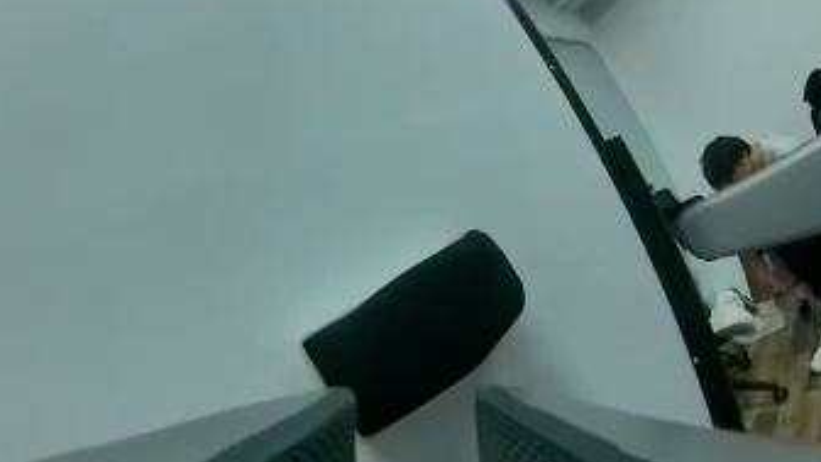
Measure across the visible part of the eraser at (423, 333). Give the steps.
True span ~ 5.5 cm
Opposite edges: (389, 281), (457, 383)
Span in the image = sqrt((457 - 389)**2 + (383 - 281)**2) = 123 px
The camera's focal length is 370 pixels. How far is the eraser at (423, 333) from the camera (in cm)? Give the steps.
Distance from the camera = focal length * true span / span in the image = 370 * 5.5 / 123 = 16.5 cm
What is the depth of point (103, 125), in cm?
15.6
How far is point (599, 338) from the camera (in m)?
0.242
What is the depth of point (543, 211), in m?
0.264
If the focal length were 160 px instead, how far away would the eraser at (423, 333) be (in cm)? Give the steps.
Distance from the camera = focal length * true span / span in the image = 160 * 5.5 / 123 = 7.2 cm
